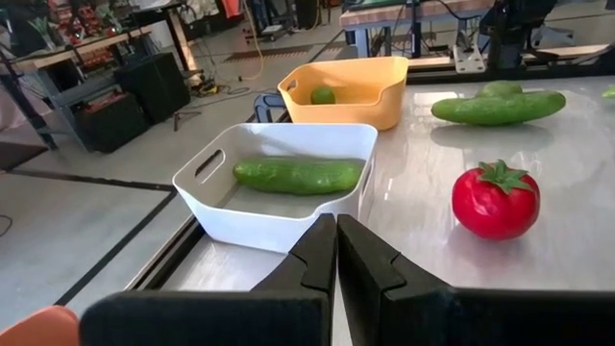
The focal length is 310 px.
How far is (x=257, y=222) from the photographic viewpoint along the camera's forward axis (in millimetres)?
295

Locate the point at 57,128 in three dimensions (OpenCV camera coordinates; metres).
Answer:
(-2.649, -0.496, 3.230)

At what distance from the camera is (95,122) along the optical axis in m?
2.792

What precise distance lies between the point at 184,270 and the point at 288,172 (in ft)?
0.510

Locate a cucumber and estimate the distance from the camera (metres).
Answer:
(296, 175), 0.368 metres

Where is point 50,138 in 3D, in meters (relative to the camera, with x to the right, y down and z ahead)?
(-2.755, -0.390, 3.272)

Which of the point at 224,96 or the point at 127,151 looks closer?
the point at 127,151

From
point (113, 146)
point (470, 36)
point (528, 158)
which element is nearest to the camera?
point (528, 158)

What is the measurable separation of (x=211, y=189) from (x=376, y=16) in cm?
147.6

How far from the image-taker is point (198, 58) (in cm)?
503.8

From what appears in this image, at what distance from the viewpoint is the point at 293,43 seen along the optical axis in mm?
5152

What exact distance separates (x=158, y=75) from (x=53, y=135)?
137.0 cm

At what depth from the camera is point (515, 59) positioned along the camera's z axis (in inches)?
21.77

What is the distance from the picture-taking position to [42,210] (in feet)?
7.323

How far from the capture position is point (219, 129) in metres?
2.883

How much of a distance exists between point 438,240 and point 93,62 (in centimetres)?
393.8

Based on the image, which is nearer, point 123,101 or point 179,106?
point 123,101

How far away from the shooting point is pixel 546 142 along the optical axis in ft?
1.295
